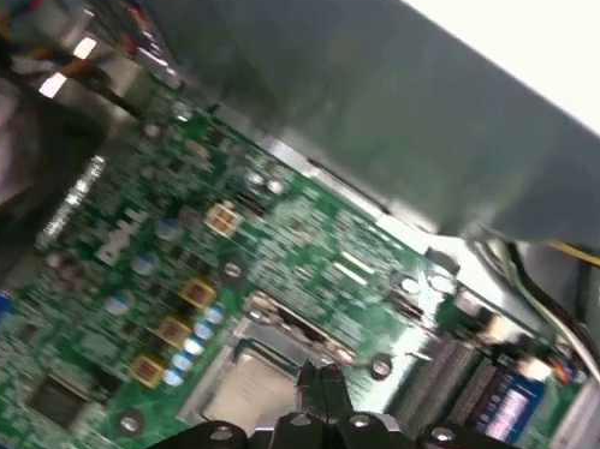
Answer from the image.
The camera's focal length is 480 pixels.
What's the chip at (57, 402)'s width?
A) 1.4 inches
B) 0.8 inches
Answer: B
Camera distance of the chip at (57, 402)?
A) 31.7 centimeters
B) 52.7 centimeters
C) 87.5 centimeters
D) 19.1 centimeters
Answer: D
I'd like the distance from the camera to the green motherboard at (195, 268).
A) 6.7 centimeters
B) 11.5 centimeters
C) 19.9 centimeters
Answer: C
